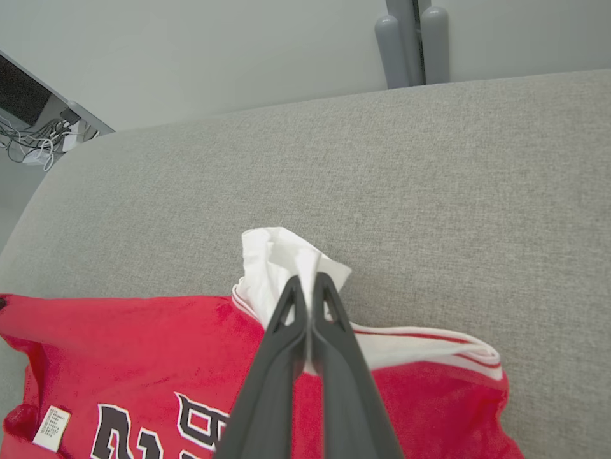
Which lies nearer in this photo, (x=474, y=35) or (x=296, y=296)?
(x=296, y=296)

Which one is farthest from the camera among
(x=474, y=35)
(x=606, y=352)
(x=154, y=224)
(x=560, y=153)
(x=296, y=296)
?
(x=474, y=35)

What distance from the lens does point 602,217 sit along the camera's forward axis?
16.9cm

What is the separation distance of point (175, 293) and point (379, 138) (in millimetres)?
211

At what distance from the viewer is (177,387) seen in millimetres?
217

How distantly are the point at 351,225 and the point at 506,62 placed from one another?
17.16 inches

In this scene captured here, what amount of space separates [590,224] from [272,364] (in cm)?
19.7

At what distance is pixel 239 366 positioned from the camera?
20.4cm

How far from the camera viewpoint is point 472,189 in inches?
8.09

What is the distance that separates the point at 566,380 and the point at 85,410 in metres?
0.33

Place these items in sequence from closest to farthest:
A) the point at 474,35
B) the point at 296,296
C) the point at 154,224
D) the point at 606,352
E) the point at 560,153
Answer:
1. the point at 296,296
2. the point at 606,352
3. the point at 560,153
4. the point at 154,224
5. the point at 474,35

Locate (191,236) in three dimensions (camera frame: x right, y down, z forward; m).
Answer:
(-0.105, 0.006, 0.285)

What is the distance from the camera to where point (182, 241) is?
287 millimetres

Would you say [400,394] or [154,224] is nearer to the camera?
[400,394]

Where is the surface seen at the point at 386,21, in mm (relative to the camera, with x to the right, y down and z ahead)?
(117, -303, 452)

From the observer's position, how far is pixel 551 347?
0.15 metres

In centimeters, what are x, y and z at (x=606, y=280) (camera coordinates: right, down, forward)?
(15.2, 2.6, 15.5)

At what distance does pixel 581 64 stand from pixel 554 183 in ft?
1.30

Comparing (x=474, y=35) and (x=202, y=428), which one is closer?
(x=202, y=428)

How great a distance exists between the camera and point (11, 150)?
1.39 m

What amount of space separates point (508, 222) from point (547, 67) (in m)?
0.42

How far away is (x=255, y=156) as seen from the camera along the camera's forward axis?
308mm

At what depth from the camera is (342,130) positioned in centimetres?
28.2
